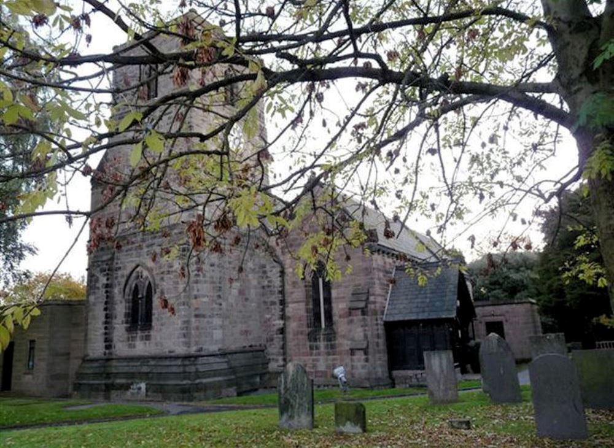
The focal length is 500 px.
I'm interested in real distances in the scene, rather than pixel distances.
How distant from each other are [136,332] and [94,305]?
8.83 feet

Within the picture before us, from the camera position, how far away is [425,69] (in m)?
5.86

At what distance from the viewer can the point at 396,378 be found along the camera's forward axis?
18.8 m

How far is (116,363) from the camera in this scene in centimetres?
1912

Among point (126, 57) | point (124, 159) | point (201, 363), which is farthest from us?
point (124, 159)

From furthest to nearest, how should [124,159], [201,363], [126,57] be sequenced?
[124,159], [201,363], [126,57]

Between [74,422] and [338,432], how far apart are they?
838 centimetres

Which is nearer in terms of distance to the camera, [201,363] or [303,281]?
[201,363]

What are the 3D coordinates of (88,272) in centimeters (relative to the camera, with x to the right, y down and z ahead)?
(-932, 205, 2141)

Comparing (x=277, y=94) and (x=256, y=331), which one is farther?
(x=256, y=331)

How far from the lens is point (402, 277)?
21391 mm

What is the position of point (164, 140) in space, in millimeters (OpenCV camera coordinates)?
(-1023, -601, 3604)

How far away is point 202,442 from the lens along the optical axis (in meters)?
8.12

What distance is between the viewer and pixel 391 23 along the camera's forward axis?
17.9ft

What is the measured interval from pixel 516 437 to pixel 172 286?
537 inches

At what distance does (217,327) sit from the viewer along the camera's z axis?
18.3m

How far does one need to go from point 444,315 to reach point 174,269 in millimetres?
10119

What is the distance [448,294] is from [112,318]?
43.8 feet

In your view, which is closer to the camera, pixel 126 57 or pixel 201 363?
pixel 126 57

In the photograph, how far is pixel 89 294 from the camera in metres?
20.9

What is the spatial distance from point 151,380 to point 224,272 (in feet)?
15.0

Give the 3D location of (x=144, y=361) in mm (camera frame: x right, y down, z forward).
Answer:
(-5921, 5025, 18328)

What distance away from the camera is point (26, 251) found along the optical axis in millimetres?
21000
